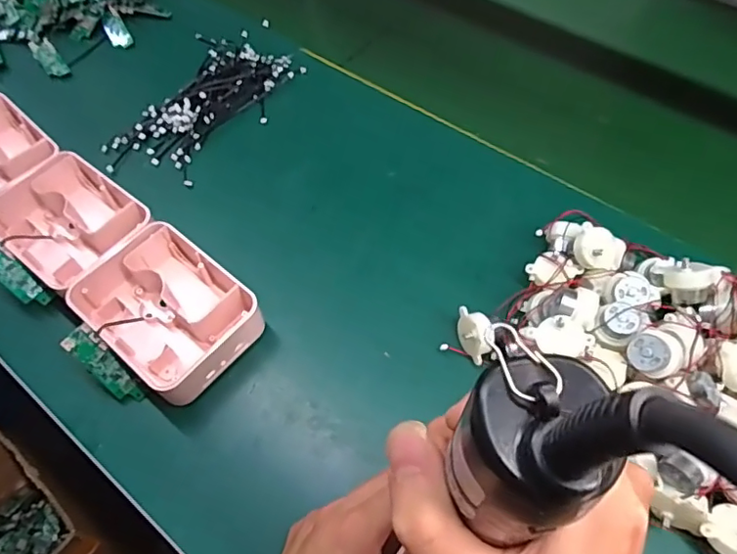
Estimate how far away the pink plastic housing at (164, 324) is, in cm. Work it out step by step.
Edges: (112, 255), (226, 370)
Physical size ≈ 13.0 cm
Size in the image = sqrt((226 - 112)^2 + (370 - 255)^2) = 162 px
Focal length ≈ 560 px
Depth = focal length * physical size / size in the image = 560 * 13.0 / 162 = 44.9 cm
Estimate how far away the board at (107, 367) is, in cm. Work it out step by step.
Edges: (70, 332), (141, 399)
Physical size ≈ 7.4 cm
Size in the image = sqrt((141 - 70)^2 + (399 - 332)^2) = 98 px
Depth = focal length * physical size / size in the image = 560 * 7.4 / 98 = 42.3 cm
